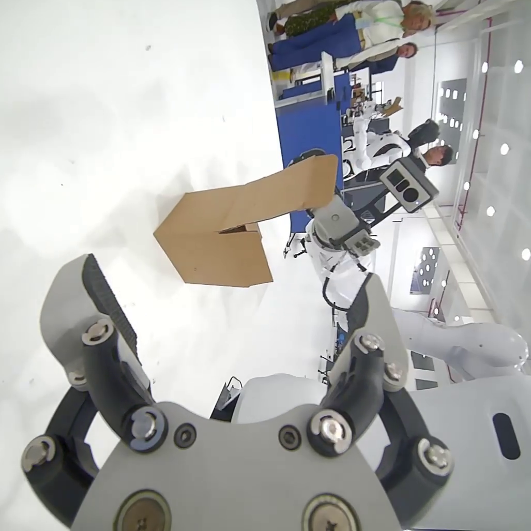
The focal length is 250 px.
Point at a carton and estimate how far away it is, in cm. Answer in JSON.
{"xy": [218, 243], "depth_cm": 23.8}
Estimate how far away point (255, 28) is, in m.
0.494
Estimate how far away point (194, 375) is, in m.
0.329
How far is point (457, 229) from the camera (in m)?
6.003
